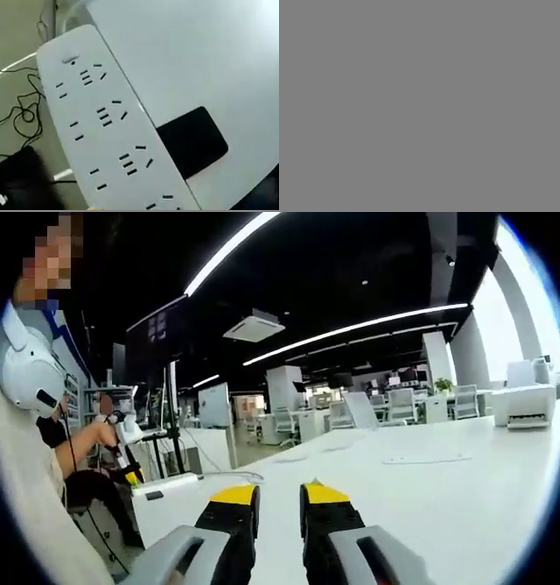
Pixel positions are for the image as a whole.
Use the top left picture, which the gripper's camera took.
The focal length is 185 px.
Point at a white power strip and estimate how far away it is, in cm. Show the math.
Pixel: (111, 157)
Endpoints: (71, 167), (151, 122)
Size in pixels = √((151 − 71)² + (167 − 122)²) = 92 px
Physical size ≈ 7.2 cm
Distance from the camera = focal length × physical size / size in pixels = 185 × 7.2 / 92 = 14.5 cm
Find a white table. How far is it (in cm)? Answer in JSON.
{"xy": [232, 47], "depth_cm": 20.4}
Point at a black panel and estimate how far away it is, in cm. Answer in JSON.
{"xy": [193, 142], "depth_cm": 15.5}
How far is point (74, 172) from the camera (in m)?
0.131
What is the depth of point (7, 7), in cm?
129.4
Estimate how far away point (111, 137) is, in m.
0.139
